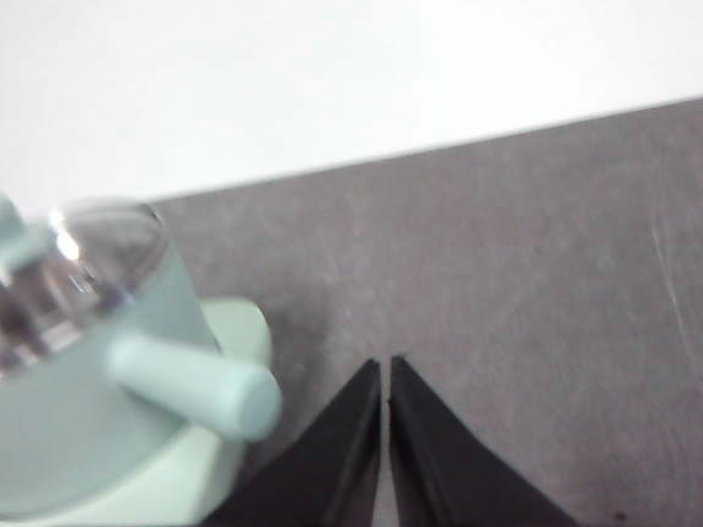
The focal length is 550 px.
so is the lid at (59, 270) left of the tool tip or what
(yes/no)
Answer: Yes
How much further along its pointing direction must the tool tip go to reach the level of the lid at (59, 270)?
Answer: 16.1 centimeters ahead.
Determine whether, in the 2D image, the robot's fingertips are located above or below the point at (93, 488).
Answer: The robot's fingertips appear above the point at (93, 488) in the 2D image.
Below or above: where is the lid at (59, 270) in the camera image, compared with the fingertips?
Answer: In the camera image, the lid at (59, 270) is above the fingertips.
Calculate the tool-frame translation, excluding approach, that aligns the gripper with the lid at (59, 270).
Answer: The gripper should go 16.8 centimeters left and 4.6 centimeters down.
